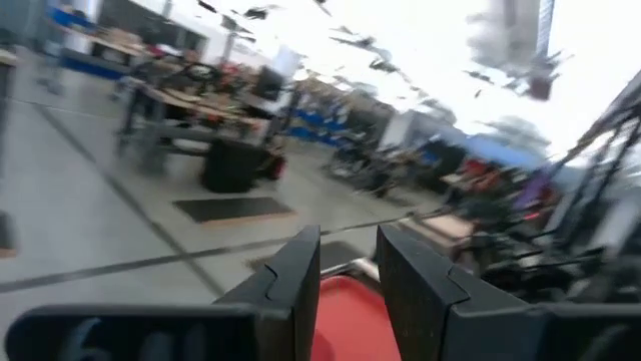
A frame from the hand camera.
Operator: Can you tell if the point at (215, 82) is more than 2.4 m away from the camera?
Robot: Yes.
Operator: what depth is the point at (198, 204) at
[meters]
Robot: 3.206 m.
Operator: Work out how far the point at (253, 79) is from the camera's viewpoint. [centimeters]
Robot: 455.1 cm.
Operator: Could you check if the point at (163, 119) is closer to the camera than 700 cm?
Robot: Yes.
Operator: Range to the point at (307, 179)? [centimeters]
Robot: 587.7 cm.
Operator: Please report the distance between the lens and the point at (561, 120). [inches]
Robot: 187.1 in.
